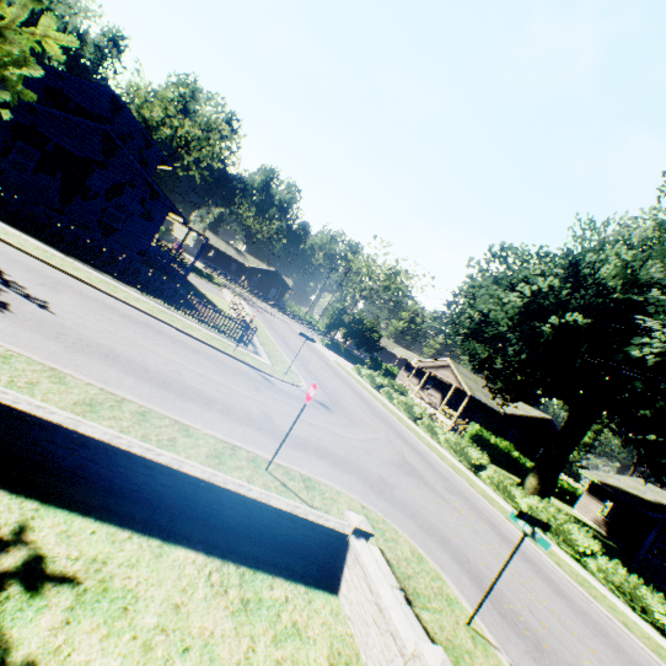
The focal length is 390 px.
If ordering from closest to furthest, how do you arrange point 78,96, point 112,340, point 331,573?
point 331,573 < point 112,340 < point 78,96

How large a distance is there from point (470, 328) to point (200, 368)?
2429 centimetres

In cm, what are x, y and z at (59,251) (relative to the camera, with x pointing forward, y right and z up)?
(1741, -1265, 376)

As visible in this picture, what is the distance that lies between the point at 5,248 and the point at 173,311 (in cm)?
728

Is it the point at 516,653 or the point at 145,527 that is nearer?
the point at 145,527

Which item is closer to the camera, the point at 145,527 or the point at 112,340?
the point at 145,527

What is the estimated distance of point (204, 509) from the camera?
6022 millimetres

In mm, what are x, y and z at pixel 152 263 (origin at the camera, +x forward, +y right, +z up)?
(33060, -15609, 5982)

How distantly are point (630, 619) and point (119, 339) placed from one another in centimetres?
2004

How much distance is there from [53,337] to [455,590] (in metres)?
11.0

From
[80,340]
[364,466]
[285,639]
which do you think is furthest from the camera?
[364,466]

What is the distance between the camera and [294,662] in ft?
15.9

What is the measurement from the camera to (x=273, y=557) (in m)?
6.33

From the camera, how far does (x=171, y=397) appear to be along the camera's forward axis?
32.6ft

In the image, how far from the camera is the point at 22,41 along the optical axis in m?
4.33

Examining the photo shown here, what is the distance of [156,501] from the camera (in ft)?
18.9

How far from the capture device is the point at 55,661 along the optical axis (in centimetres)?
337

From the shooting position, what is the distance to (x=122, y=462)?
5472 millimetres

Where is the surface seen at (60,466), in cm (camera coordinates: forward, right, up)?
(522, -375, -184)

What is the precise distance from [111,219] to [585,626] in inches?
1449

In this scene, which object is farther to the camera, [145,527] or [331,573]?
[331,573]

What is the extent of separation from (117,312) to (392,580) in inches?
487

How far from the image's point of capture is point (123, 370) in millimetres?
9751
